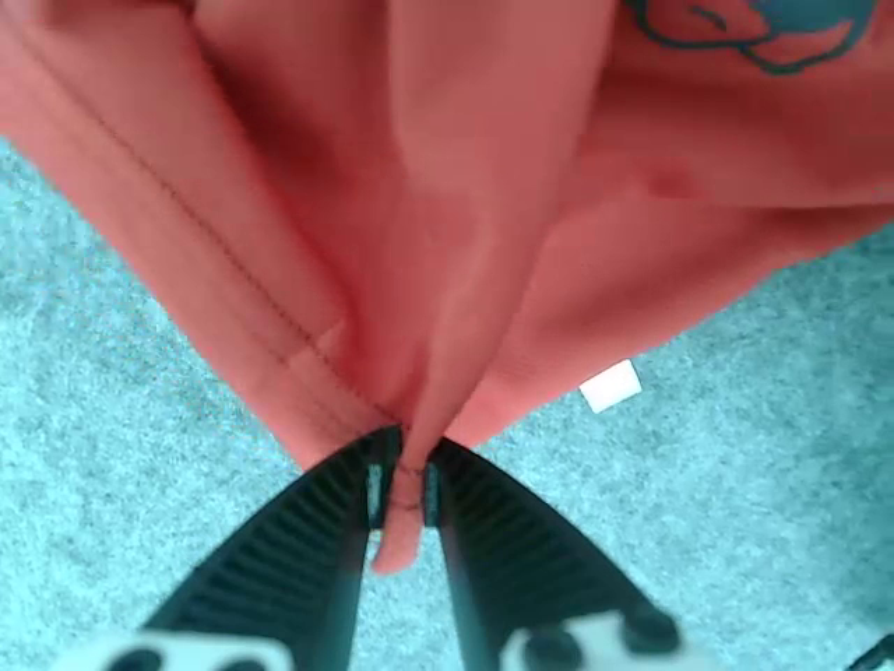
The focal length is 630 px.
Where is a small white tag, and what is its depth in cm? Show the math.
Location: (616, 383)
Opposite edges: (586, 399), (636, 374)
Span in the image = sqrt((636 - 586)^2 + (399 - 374)^2) = 56 px
Actual span ≈ 1.5 cm
Depth = focal length * actual span / span in the image = 630 * 1.5 / 56 = 16.9 cm
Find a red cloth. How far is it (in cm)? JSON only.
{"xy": [261, 171], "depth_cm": 14.3}
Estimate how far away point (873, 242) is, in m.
0.156
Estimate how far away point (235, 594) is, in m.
0.084
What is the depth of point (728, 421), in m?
0.175
